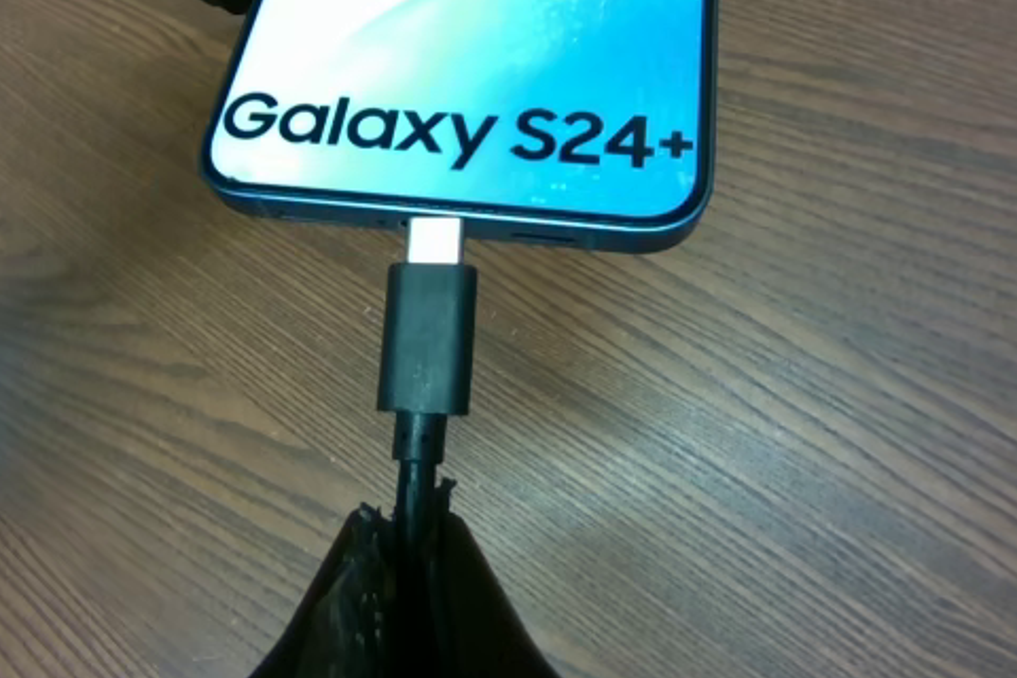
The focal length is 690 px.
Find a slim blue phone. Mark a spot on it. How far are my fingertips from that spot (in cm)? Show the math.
Where the fingertips would meet: pixel (422, 548), depth ≈ 9.5 cm
Slim blue phone: pixel (475, 66), depth ≈ 10.4 cm
Forward = object depth - fingertip depth = 10.4 - 9.5 = 0.9 cm
Right of the fingertips ≈ 0.8 cm
Down from the fingertips ≈ -6.9 cm
Total distance = sqrt(forward^2 + right^2 + down^2) = sqrt(0.9^2 + 0.8^2 + (-6.9)^2) = 7.0 cm
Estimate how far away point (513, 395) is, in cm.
30.9
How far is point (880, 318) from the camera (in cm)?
28.2
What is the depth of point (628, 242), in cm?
9.6
